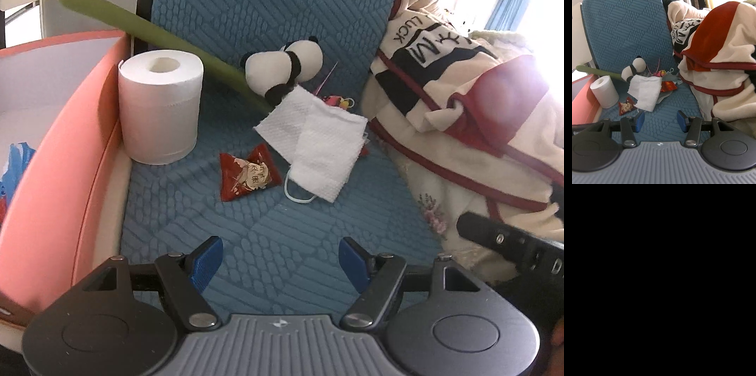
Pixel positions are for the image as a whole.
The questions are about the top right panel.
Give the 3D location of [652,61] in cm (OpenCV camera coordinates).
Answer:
(-5.0, -13.1, 44.3)

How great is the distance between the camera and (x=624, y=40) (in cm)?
37.6

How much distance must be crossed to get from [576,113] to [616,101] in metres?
0.178

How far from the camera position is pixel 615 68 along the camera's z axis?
0.433m

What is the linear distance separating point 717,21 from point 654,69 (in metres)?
0.335

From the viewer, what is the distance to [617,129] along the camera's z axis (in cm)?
8.7

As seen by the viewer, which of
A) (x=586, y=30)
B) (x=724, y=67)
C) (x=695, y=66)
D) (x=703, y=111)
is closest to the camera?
(x=724, y=67)

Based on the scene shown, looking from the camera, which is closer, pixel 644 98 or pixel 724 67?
pixel 724 67

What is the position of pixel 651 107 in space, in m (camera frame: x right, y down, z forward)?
(-0.038, 0.050, 0.326)

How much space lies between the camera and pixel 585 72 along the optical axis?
40.1cm

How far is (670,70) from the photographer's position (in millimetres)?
466

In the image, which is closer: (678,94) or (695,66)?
(695,66)

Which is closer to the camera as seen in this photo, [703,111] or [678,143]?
[678,143]

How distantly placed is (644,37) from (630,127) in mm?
398

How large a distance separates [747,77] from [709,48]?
4.10 inches

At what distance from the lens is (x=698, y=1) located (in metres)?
0.973

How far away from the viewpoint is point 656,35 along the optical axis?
0.382 meters

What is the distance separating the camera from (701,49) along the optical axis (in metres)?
0.210

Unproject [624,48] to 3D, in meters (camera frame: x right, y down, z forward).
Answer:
(-0.168, -0.182, 0.394)

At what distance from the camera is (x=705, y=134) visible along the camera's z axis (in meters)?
0.235

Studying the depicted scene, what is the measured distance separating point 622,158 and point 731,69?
174 millimetres

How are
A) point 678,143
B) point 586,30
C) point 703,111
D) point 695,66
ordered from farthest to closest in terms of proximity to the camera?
point 586,30, point 703,111, point 695,66, point 678,143

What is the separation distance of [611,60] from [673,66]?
0.921 ft
